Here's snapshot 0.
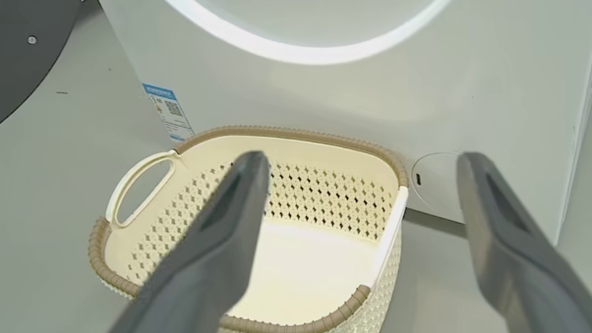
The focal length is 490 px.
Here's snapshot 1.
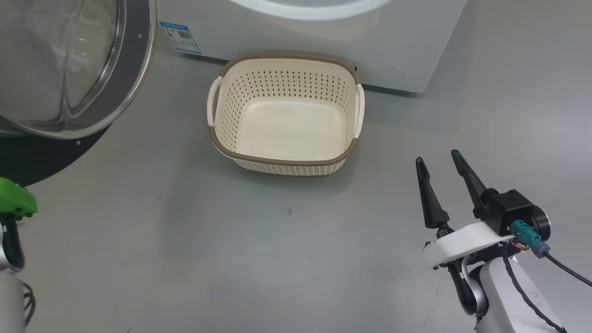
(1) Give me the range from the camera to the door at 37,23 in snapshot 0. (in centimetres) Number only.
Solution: 51.2
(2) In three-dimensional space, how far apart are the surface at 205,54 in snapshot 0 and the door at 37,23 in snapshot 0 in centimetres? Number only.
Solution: 17.9
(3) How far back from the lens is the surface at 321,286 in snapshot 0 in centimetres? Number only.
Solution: 59.0
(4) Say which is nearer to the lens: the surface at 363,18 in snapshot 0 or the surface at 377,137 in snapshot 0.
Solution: surface at 363,18 in snapshot 0
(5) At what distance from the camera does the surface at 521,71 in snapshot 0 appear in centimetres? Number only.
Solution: 40.4
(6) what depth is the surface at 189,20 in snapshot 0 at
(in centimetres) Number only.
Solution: 58.5
